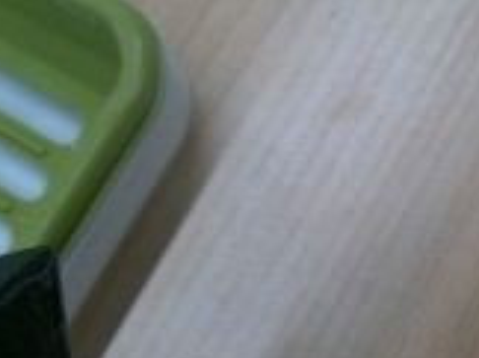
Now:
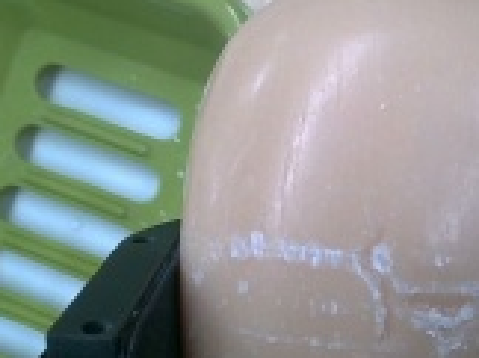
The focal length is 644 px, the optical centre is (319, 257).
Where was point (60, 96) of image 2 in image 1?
out of view
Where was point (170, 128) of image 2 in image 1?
[71, 135]
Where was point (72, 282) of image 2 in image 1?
out of view
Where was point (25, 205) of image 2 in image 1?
out of view
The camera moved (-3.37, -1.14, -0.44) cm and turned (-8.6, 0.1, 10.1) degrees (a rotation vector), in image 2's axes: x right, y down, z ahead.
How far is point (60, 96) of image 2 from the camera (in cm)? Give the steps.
Match in image 1: out of view, so can't triangulate
Depth ≈ 17.3 cm
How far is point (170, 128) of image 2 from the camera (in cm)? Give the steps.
Match in image 1: (71, 135)
Lens distortion: small
Without the rotation = (71, 135) rotated by (8.6, -0.1, -10.1) degrees = (34, 80)
Parallax in x = 34 − 170 = -136 px
Pixels from centre = 34 − 319 = -285 px
Depth = (focal length × move right − pixels from centre × move ahead) ÷ parallax = (644 × (-3.37) − (-285) × (-0.44)) ÷ (-136) = (-2170.28 − 125.4) ÷ (-136) = -2295.68 ÷ (-136) = 16.9 cm
